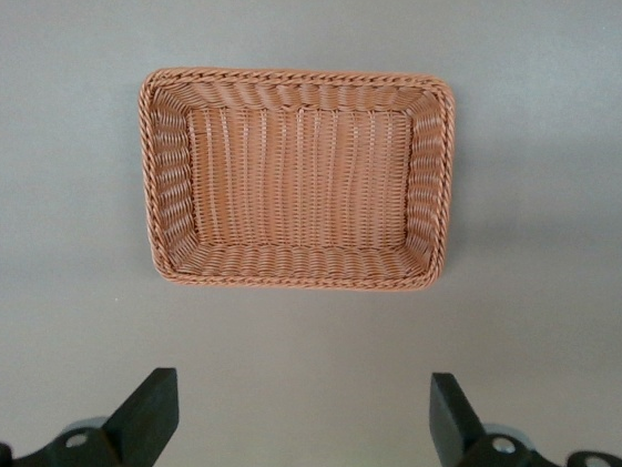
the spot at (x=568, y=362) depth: 58.5 cm
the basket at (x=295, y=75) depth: 45.5 cm
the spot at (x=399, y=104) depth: 49.9 cm
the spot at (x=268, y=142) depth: 53.1 cm
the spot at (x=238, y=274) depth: 52.4 cm
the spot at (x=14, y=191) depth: 56.0 cm
